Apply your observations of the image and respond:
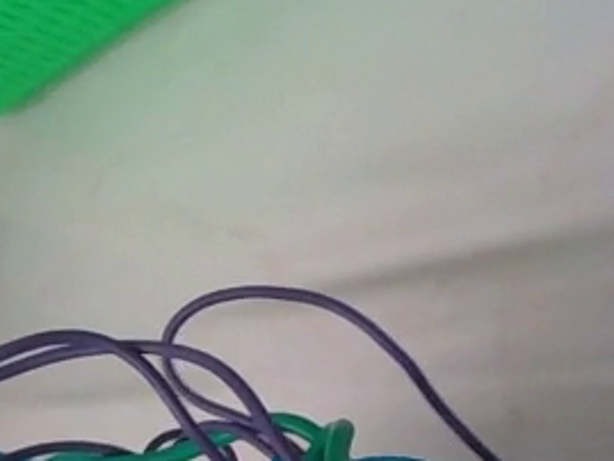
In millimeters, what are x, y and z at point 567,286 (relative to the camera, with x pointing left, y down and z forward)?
(-53, 11, 181)

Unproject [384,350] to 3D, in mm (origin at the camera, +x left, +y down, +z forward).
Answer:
(-19, 29, 211)

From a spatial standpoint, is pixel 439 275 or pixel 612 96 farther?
pixel 439 275

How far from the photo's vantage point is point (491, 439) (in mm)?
184

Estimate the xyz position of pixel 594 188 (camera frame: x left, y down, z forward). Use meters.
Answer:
(-0.059, -0.008, 0.182)

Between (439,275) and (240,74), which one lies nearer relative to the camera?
(439,275)

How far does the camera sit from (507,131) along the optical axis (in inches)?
7.94

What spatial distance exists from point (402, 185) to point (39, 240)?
0.566 feet

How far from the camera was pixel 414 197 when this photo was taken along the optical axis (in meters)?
0.216

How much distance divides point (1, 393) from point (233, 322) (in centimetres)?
13.2

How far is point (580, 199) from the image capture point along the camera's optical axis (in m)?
0.184

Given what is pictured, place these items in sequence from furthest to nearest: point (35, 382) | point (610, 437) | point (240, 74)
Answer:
point (35, 382) > point (240, 74) > point (610, 437)

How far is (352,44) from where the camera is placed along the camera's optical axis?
0.245 metres

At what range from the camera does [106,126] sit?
0.325 meters

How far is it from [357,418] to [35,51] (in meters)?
0.180

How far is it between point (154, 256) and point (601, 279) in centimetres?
15.4

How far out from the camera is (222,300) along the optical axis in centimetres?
25.8

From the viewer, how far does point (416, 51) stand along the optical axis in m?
0.228

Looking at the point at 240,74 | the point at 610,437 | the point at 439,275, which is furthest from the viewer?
the point at 240,74

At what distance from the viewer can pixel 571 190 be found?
0.186m

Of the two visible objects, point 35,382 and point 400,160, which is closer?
point 400,160

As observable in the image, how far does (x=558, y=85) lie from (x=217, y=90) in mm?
120

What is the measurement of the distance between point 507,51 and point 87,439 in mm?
179
